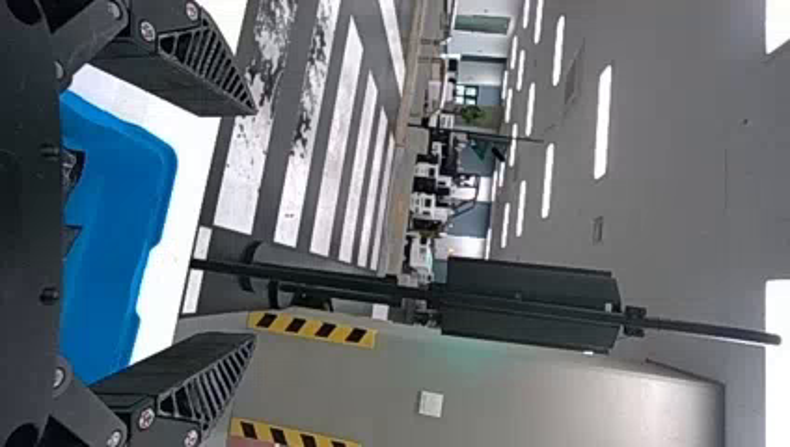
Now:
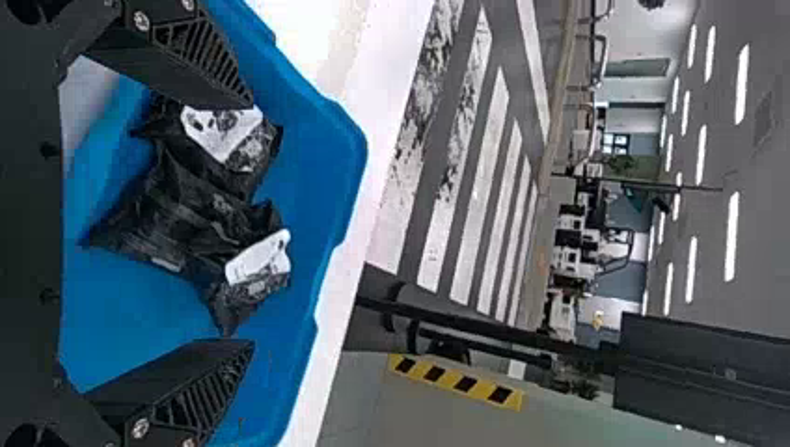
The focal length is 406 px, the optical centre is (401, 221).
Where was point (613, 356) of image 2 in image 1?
[441, 293]
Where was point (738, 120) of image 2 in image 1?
[556, 80]
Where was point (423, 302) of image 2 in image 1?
[282, 259]
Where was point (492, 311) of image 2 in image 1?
[354, 259]
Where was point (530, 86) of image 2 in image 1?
[384, 37]
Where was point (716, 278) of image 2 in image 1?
[537, 216]
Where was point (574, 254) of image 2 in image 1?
[430, 199]
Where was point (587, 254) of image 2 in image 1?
[441, 198]
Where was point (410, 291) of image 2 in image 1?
[268, 249]
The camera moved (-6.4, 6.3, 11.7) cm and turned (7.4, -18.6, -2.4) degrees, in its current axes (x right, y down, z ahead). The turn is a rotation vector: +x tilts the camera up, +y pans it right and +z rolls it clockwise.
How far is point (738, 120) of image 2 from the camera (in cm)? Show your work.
Match in image 1: (556, 80)
Lens distortion: small
With the camera's turn undone = (556, 80) rotated by (-7.4, 18.6, 2.4) degrees = (731, 125)
Parallax in x = 731 − 738 = -7 px, too small to triangulate
Estimated depth ≈ 598.7 cm
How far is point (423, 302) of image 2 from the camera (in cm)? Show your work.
Match in image 1: (282, 259)
Lens distortion: small
With the camera's turn undone = (282, 259) rotated by (-7.4, 18.6, 2.4) degrees = (414, 308)
Parallax in x = 414 − 423 = -9 px, too small to triangulate
Estimated depth ≈ 286.0 cm
